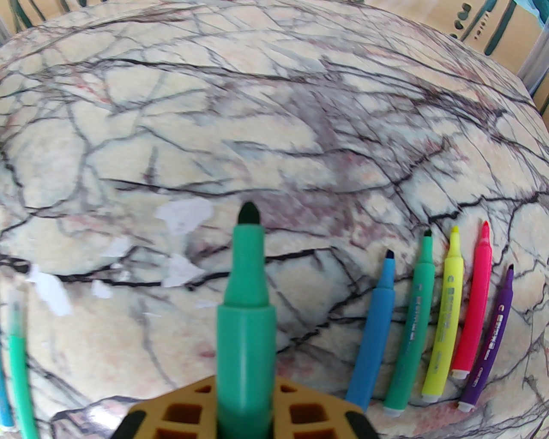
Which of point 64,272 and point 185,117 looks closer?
point 64,272

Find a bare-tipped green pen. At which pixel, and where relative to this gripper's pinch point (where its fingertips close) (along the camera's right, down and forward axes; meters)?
(245, 300), offset (-0.002, -0.031, -0.027)

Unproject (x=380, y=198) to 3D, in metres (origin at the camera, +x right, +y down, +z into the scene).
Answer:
(0.092, -0.016, 0.183)

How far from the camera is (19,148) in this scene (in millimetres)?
212

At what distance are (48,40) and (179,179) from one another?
399mm

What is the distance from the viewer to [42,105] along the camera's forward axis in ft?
0.76

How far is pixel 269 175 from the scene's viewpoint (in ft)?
0.62

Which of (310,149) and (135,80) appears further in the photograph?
(135,80)

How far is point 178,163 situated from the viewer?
195mm

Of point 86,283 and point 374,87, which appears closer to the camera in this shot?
point 86,283

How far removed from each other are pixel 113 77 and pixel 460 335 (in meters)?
0.37

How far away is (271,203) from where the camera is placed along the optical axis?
0.18 meters

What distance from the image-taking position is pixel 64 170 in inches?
7.80

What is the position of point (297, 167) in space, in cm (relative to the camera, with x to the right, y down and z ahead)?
(3.4, -3.7, 19.2)

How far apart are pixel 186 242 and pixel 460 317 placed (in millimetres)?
196

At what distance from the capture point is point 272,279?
16.6cm

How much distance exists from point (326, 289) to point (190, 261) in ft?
0.27

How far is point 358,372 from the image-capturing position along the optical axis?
135 mm
